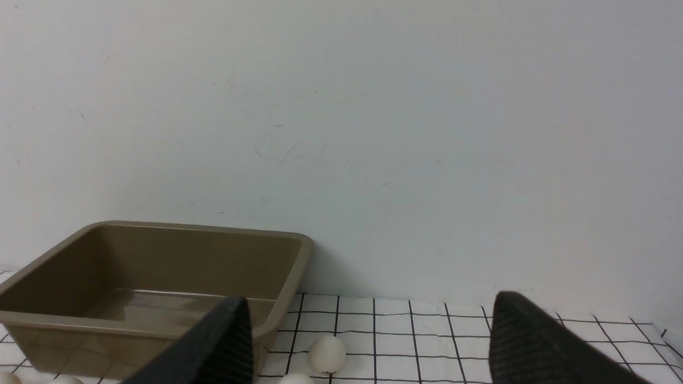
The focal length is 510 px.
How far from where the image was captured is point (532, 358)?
0.308 feet

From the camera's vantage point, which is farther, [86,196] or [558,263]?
[86,196]

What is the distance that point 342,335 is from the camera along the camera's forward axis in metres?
0.608

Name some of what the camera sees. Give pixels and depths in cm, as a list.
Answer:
- box [155,269]: 68.4 cm

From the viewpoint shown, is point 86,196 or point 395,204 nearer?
point 395,204

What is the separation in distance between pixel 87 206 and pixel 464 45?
20.83 inches

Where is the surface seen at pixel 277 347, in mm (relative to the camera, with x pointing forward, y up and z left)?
(585, -179, 74)

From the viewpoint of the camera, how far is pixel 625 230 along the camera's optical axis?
609 mm

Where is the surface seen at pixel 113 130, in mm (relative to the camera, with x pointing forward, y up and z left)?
(650, 77, 285)

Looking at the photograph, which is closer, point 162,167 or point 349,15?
point 349,15

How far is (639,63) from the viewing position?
0.542m

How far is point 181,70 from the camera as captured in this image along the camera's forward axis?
2.003 ft

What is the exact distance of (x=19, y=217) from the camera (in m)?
0.719

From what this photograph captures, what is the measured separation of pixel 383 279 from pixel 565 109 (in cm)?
30.7

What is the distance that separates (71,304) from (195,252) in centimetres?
15.3

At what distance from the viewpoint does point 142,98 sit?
2.065ft

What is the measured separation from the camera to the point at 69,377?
0.493 metres

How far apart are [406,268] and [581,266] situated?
219 mm
